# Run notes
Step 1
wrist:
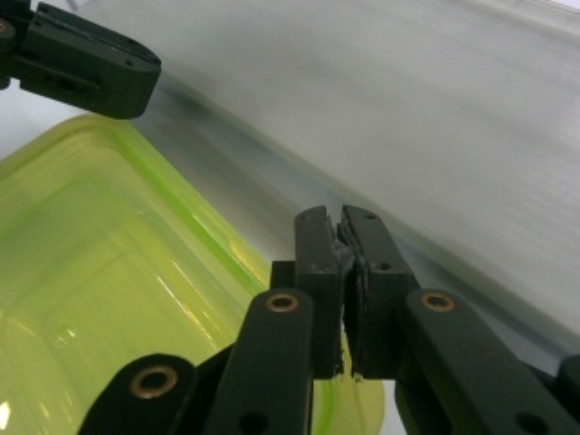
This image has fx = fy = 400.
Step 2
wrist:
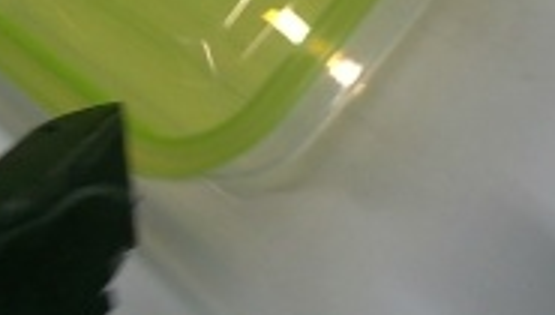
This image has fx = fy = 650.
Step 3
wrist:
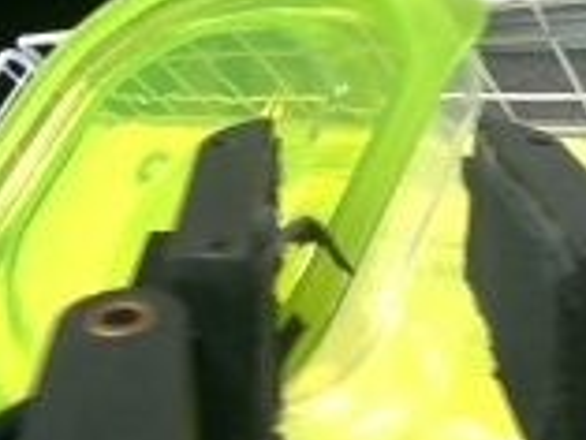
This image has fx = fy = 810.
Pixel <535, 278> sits 0.082m from the camera.
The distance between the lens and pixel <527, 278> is 0.084m.
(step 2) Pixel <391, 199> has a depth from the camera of 0.151m.
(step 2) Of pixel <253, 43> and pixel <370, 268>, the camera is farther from pixel <253, 43>.
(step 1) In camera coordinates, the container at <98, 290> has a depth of 0.174m.
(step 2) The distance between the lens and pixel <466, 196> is 0.145m.
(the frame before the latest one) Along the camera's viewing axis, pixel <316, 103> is 0.167m out.
